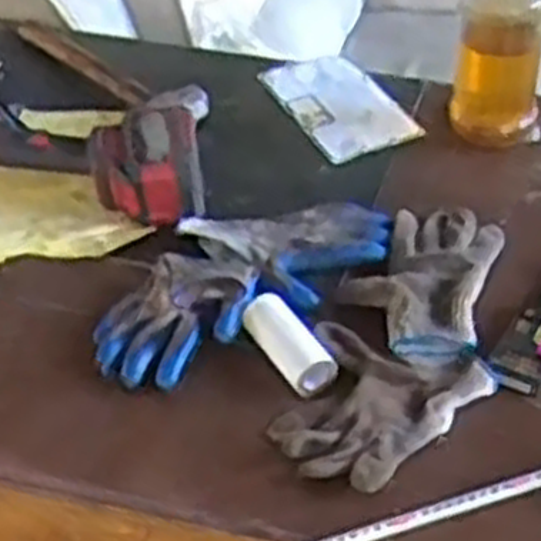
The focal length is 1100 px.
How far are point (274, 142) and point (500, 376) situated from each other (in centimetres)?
45.2

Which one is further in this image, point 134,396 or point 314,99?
point 314,99

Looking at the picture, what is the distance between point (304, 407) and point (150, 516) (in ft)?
0.51

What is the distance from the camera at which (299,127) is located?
128.6 cm

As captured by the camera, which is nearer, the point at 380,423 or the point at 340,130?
the point at 380,423

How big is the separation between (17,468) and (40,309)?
18.3 cm

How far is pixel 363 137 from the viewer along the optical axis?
49.12 inches

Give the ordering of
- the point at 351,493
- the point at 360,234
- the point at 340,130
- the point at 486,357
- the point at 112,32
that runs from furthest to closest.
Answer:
the point at 112,32, the point at 340,130, the point at 360,234, the point at 486,357, the point at 351,493

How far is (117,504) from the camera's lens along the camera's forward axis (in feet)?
2.89

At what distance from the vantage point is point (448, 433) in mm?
907

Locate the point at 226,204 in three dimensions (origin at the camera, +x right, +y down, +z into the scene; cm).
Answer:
(-4.6, -6.8, 116.7)

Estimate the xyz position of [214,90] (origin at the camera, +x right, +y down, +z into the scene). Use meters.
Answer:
(-0.065, -0.215, 1.340)

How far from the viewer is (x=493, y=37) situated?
113.6 centimetres

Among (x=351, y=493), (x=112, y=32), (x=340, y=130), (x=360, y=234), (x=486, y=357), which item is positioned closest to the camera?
(x=351, y=493)

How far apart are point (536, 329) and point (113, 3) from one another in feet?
2.78

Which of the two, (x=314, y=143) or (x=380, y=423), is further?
(x=314, y=143)

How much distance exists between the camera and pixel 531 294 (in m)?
1.10

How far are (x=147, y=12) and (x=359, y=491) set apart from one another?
96.0 cm

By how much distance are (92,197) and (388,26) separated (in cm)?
120.9

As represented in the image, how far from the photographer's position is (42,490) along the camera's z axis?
2.961ft

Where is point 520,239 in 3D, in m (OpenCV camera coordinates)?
(0.250, -0.032, 1.087)

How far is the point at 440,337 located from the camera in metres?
0.96

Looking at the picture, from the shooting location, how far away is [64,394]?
96.8 cm
